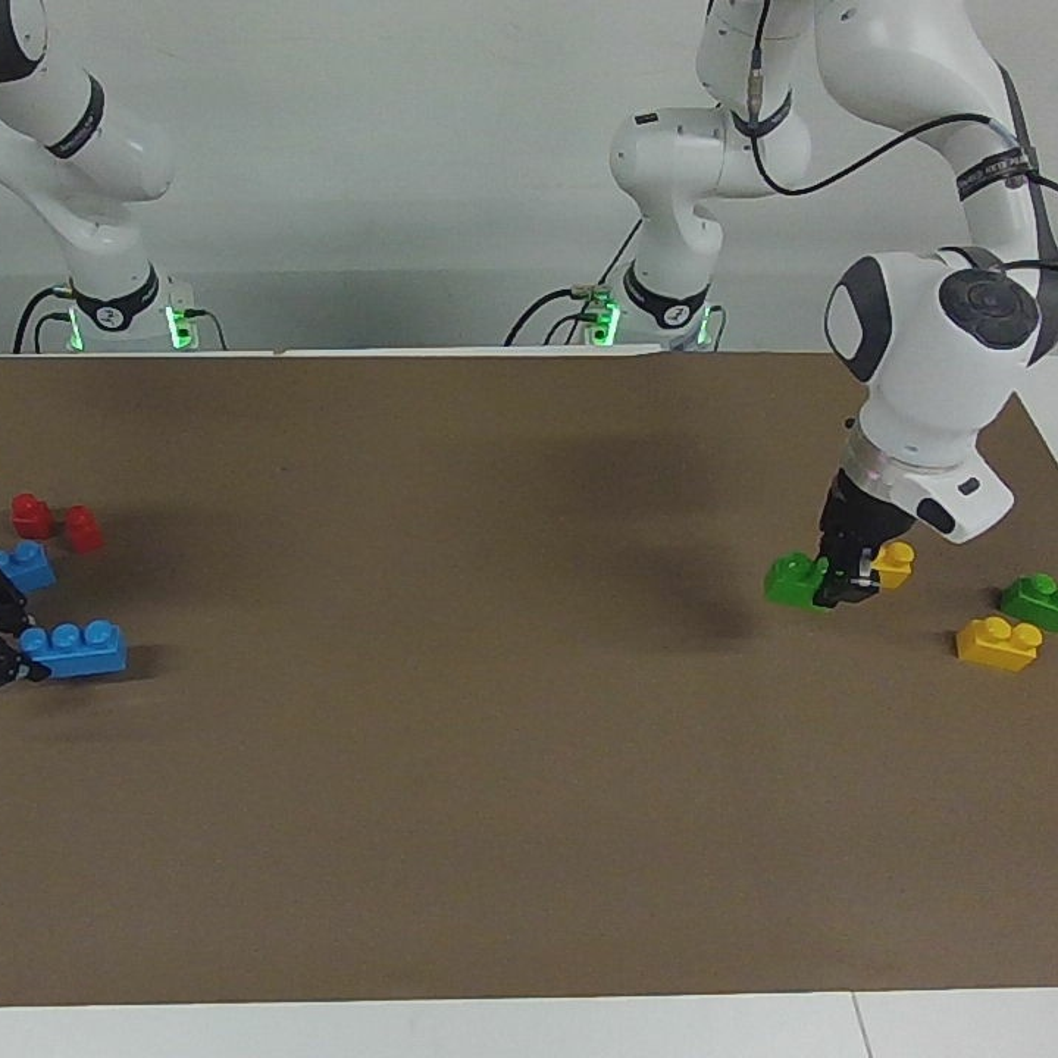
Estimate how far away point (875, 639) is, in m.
0.996
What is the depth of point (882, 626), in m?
1.006
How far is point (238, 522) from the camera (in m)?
1.077
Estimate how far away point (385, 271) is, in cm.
191.4
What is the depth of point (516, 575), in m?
1.041
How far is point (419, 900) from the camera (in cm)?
83.3
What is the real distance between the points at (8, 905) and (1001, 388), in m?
0.922
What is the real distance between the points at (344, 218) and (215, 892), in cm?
136.4
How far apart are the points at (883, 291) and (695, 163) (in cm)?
50.0
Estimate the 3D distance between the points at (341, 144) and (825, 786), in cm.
135.2
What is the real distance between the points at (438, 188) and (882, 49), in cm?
112.1
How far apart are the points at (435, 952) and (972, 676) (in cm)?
64.8
